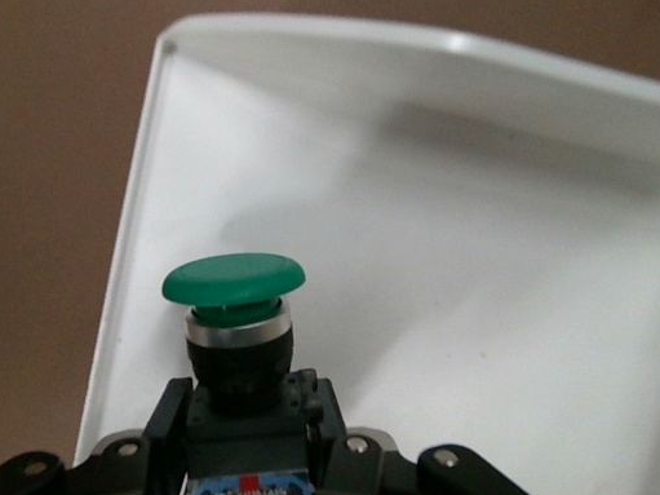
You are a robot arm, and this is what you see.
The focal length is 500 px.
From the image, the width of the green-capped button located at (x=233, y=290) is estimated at 4 cm.
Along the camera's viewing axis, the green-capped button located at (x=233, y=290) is 13 cm out.
